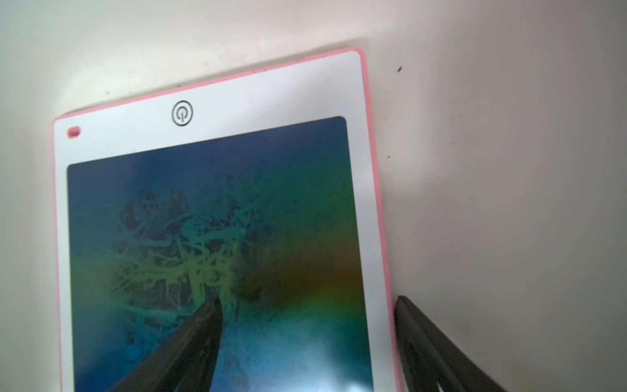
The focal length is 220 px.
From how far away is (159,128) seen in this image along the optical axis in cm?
11.1

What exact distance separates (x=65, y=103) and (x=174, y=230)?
0.322 feet

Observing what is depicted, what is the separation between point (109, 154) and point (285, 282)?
0.112m

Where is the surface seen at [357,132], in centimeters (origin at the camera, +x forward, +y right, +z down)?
(9.5, 2.1, -2.3)

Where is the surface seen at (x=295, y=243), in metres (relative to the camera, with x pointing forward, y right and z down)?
(0.101, -0.006, 0.023)

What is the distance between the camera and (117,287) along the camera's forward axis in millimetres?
116

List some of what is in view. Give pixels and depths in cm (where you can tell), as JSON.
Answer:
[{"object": "tablet", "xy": [237, 203], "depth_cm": 10.5}, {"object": "box floor", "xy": [508, 170]}]

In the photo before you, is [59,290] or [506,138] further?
[59,290]

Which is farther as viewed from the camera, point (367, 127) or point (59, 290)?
point (59, 290)

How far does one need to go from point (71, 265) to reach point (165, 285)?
0.059m

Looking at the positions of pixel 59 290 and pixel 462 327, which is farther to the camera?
pixel 59 290

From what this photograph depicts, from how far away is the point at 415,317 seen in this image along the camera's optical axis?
80mm

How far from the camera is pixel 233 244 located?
4.16 inches

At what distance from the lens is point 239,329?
0.345 ft

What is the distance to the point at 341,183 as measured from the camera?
9.7 cm

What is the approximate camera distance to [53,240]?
12.3 centimetres

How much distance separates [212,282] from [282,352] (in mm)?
45

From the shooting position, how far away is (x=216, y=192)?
10.7 cm
